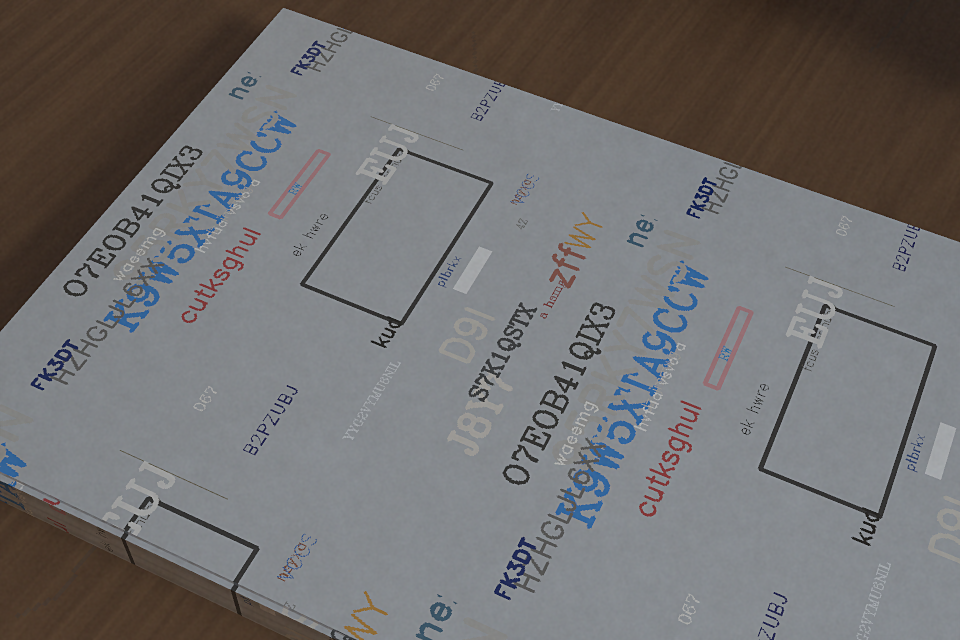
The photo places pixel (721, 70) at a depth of 29 centimetres.
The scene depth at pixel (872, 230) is 25 centimetres.
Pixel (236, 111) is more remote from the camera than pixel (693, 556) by 6 centimetres.
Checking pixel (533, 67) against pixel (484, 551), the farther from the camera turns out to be pixel (533, 67).
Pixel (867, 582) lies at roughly 20 centimetres from the camera.
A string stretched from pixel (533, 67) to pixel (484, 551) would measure 12 centimetres.
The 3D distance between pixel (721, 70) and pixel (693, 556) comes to 13 centimetres.
